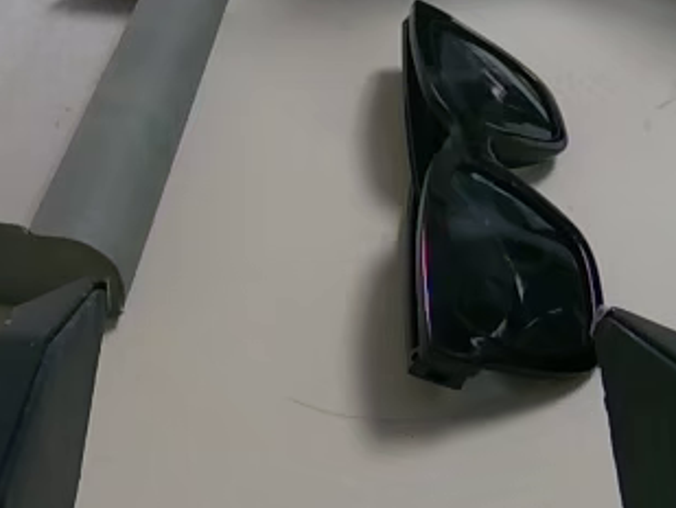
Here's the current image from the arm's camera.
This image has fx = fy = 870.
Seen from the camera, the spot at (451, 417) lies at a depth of 21cm.
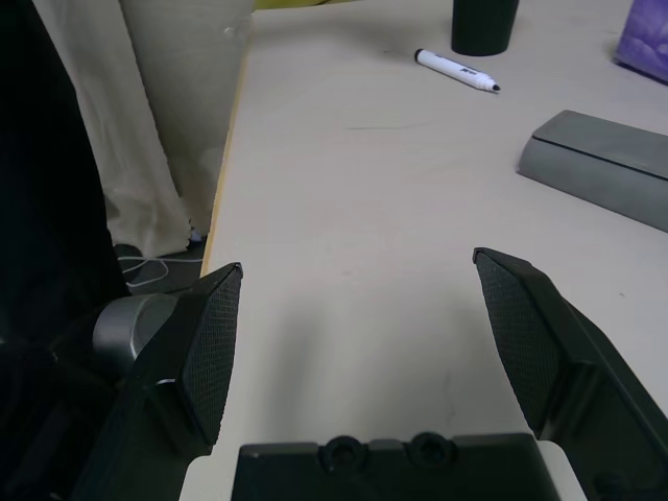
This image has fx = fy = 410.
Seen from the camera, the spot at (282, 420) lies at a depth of 16cm.
